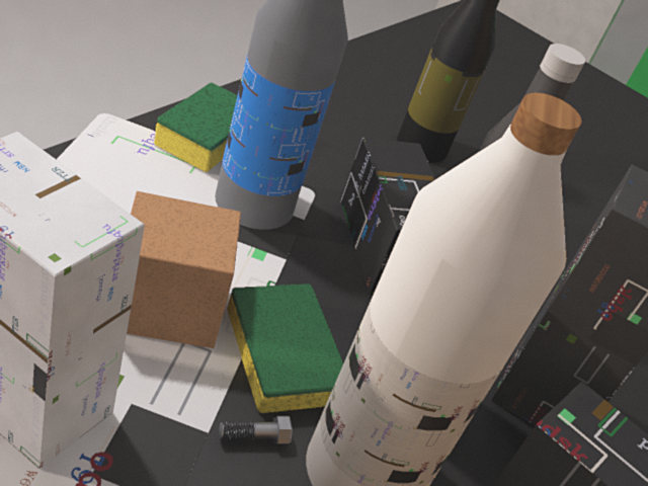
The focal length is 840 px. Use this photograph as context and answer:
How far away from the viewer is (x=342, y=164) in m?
0.88

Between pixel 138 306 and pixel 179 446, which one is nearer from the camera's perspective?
pixel 179 446

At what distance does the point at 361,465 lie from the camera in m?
0.54

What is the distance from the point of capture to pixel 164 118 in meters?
0.80

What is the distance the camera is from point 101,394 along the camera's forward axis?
55.2cm

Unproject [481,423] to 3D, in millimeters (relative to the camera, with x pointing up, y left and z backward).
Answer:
(-143, -124, -666)

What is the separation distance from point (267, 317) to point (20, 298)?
9.21 inches

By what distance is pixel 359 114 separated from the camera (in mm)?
963

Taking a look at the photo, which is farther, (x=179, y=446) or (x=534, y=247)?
(x=179, y=446)

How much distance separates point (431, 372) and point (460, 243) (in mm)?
85

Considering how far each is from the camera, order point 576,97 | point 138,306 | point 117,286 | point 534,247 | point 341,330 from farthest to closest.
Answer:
point 576,97, point 341,330, point 138,306, point 117,286, point 534,247

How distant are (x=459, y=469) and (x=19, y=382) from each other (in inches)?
12.60

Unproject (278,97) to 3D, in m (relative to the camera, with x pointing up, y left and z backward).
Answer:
(0.117, 0.036, -0.678)

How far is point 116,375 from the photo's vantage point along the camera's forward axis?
554mm

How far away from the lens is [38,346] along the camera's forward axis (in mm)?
468

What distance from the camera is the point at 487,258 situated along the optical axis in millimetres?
422

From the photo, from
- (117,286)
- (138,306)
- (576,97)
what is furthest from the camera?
(576,97)

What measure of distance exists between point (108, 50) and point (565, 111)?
2.29m

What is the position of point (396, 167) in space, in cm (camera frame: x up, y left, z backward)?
(6.8, -6.5, -76.2)

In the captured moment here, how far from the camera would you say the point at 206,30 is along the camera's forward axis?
9.016ft

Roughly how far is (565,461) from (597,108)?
68.7 centimetres

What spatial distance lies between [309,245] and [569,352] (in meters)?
0.26
